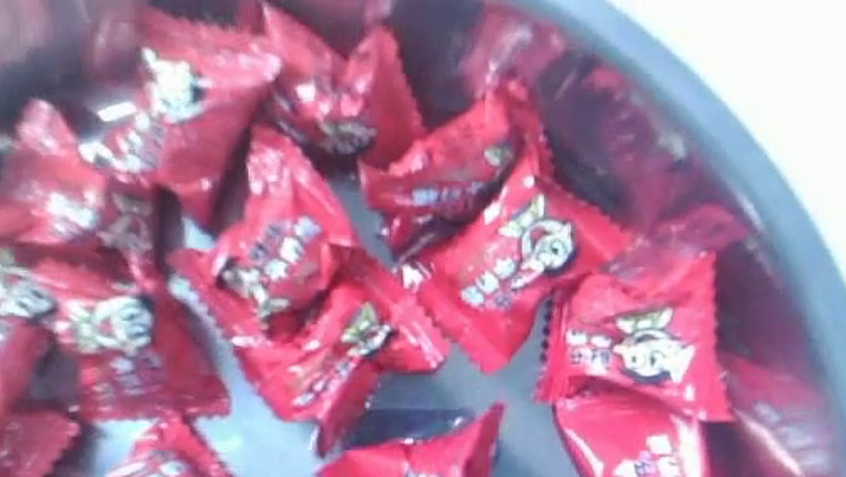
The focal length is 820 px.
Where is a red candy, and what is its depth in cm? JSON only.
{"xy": [485, 281], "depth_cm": 16.2}
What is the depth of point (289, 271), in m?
0.158
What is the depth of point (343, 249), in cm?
16.1
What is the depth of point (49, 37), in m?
0.160
